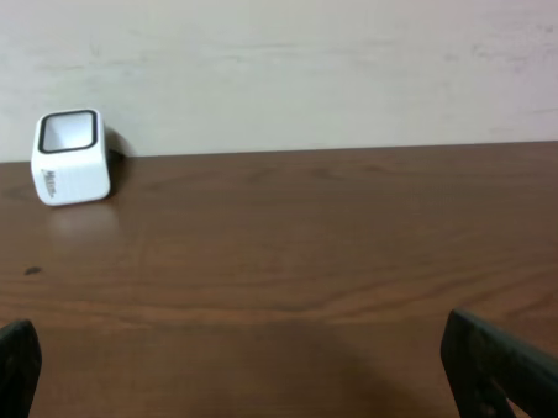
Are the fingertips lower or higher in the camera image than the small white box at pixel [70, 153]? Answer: Lower.
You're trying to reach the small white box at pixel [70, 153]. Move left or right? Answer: Left.
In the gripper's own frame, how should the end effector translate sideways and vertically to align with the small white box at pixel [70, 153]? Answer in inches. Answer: 7.7 in to the left, 2.7 in down.
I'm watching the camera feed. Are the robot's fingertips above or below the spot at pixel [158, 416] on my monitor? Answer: Above.
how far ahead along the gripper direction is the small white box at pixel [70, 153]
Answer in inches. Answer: 15.0 in.
